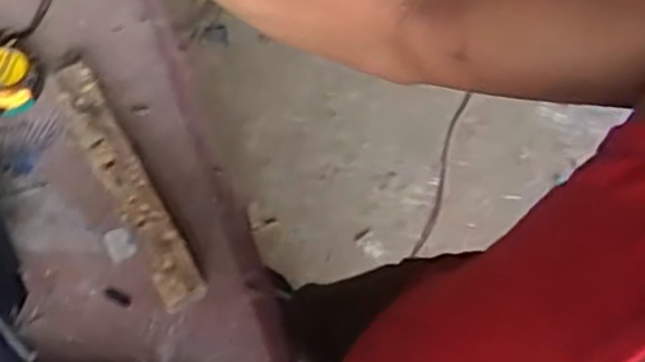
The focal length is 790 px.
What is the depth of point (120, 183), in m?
0.732
